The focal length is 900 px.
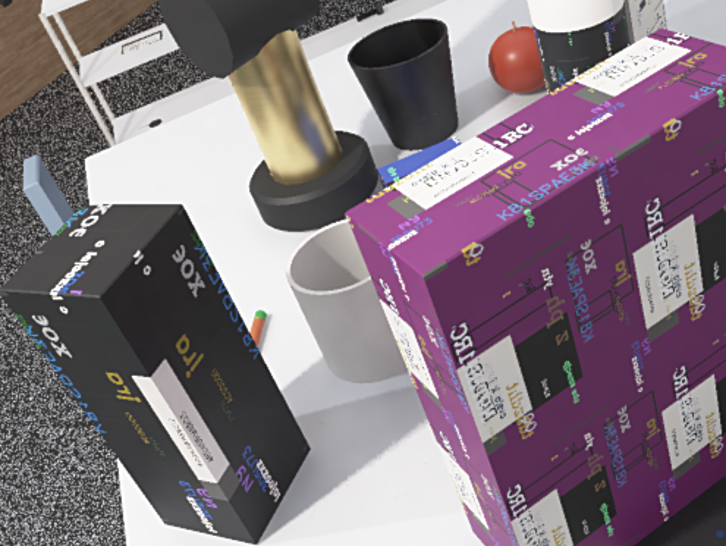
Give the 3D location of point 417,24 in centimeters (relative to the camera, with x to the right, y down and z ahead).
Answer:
(4.8, -21.9, 79.0)

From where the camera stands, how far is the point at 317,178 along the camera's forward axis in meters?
0.736

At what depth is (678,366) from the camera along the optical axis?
391 mm

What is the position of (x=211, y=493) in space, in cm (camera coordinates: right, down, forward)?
(-8.0, 11.7, 48.8)

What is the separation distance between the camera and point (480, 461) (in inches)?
14.65

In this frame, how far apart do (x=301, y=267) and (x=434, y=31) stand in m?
0.300

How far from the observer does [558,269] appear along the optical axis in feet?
1.088

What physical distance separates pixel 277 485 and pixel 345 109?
1.548 feet

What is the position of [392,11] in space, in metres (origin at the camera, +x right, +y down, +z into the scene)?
(0.062, -0.553, 1.892)

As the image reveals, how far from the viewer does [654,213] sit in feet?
1.127

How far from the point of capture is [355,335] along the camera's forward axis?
0.556 metres

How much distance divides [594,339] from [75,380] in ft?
0.861

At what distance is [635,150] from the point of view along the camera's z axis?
325 mm

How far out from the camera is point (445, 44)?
74.3cm

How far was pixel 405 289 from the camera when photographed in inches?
13.06
